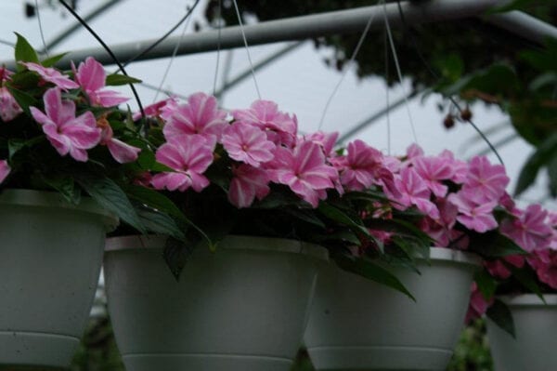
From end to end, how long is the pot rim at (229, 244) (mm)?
About 256 mm
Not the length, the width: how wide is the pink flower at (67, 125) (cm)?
About 7.1 cm
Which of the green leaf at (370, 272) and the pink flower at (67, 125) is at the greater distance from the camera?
The green leaf
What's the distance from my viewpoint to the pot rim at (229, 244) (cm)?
About 162.0 cm
